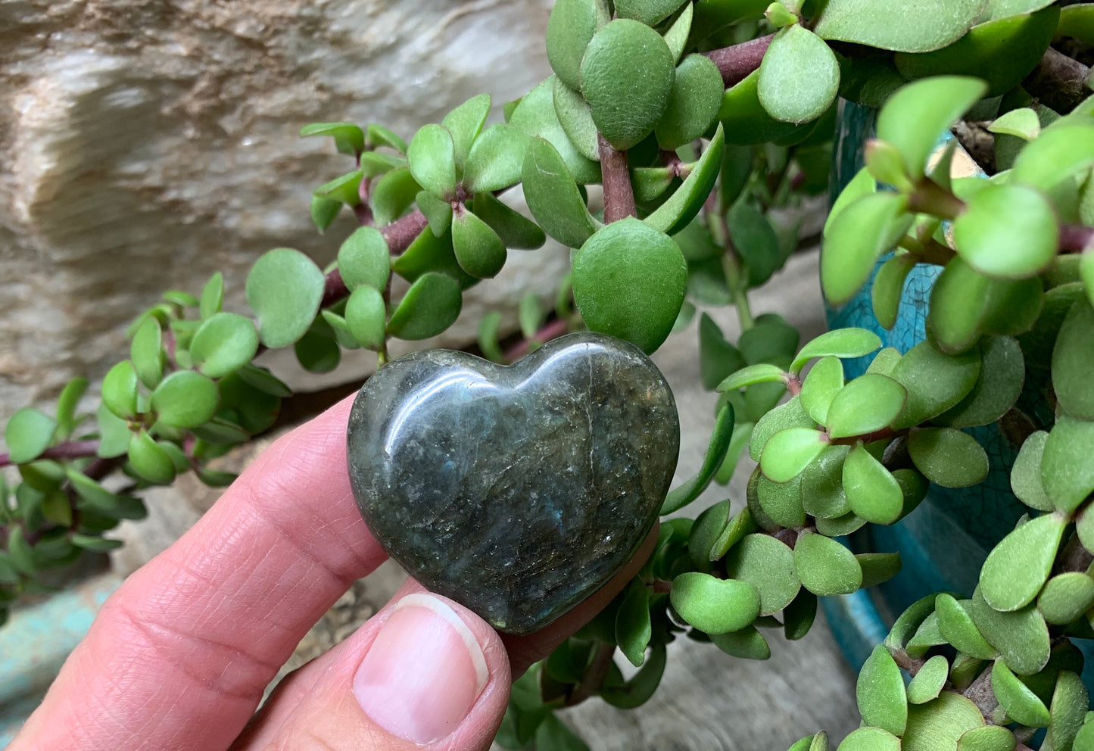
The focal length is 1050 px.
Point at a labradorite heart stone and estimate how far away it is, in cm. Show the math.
Location: (515, 472)
Endpoints: (354, 494), (676, 448)
Size in the image = √((676 - 354)² + (494 - 448)²) = 325 px
True size ≈ 4.1 cm
Depth = focal length · true size / size in the image = 1050 · 4.1 / 325 = 13.2 cm
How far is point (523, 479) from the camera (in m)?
0.132
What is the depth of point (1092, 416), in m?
0.098
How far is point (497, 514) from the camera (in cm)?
13.2
